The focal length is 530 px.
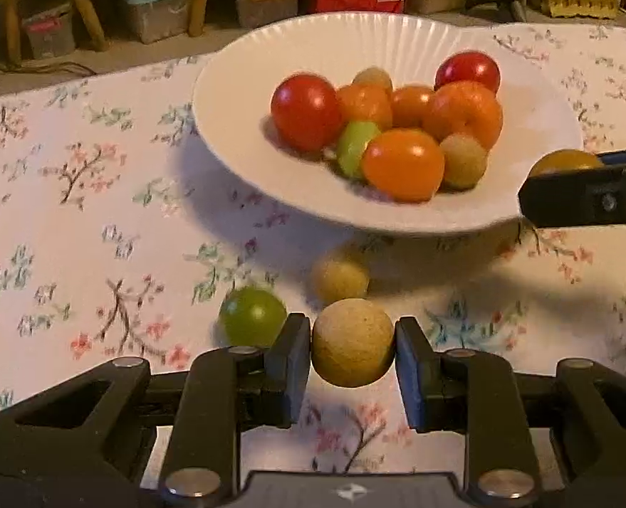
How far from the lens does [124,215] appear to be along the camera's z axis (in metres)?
0.26

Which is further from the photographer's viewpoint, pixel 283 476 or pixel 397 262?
pixel 397 262

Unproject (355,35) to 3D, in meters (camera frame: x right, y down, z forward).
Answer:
(0.027, -0.144, 0.330)

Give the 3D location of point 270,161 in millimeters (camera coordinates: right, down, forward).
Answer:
(-20, -43, 246)

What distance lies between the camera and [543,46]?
389 mm

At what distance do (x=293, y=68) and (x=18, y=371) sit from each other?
9.08 inches

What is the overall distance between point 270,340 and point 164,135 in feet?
0.54

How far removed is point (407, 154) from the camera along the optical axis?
0.23m

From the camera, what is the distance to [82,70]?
3.369ft

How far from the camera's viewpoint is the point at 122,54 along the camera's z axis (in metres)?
1.07

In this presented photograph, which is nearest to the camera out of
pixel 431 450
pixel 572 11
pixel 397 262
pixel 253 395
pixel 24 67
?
pixel 253 395

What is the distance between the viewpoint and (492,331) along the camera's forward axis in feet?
0.70

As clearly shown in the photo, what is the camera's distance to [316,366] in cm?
14.8

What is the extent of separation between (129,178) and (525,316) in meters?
0.21

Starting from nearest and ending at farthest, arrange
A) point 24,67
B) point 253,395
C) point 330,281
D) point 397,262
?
1. point 253,395
2. point 330,281
3. point 397,262
4. point 24,67

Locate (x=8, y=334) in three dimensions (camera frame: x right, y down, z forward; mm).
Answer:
(-138, 39, 210)

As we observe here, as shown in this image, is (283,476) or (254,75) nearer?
(283,476)

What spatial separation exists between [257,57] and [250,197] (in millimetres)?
94

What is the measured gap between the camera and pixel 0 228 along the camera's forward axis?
0.25 m

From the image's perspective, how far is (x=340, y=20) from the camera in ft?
1.08

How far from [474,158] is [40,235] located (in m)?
0.22

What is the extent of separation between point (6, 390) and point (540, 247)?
0.837 ft

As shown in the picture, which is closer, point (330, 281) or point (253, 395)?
point (253, 395)
